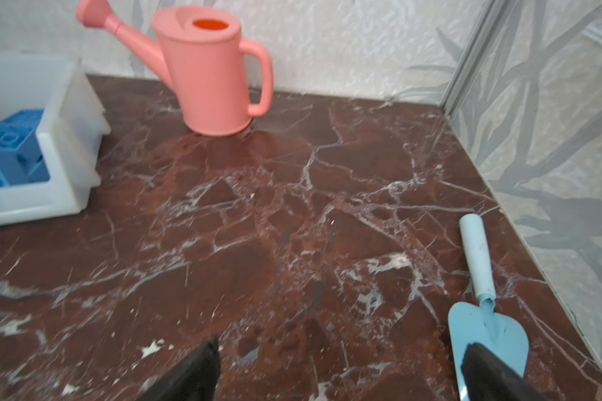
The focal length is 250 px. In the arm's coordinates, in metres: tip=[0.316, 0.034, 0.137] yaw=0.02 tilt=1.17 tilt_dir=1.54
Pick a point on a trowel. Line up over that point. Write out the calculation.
Trowel: at (486, 330)
Going straight down, the gripper lands at: (314, 395)
Offset right in the picture ≈ 0.148 m
Offset up in the picture ≈ 0.043 m
Picture right, in the arm's axes = (cos(yaw), sin(yaw)) = (cos(0.02), sin(0.02)) = (1.000, 0.020)
Picture up, in the arm's axes = (-sin(yaw), cos(yaw)) = (-0.020, 1.000)
Move = offset right × picture right + offset up × picture up = 0.148 × (1.000, 0.020) + 0.043 × (-0.020, 1.000) = (0.147, 0.046) m
Goal = tip + move = (0.316, 0.034) + (0.147, 0.046) = (0.463, 0.080) m
Length of the move = √(0.147² + 0.046²) = 0.154 m
Lined up already (within 0.02 m)? 0.154 ≥ 0.02, so no
